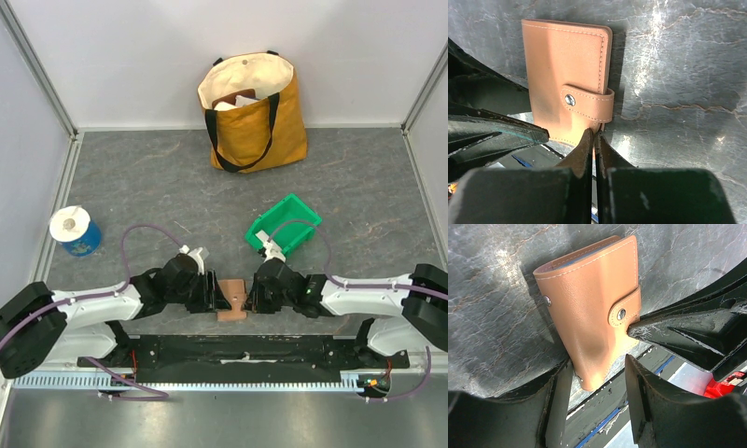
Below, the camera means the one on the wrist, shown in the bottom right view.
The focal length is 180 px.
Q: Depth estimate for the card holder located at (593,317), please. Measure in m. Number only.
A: 0.124
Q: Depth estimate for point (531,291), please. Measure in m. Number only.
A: 0.108
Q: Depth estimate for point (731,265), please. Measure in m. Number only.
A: 0.353
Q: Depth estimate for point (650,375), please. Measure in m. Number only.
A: 0.102
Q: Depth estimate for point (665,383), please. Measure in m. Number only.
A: 0.092
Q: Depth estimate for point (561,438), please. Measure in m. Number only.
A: 0.107
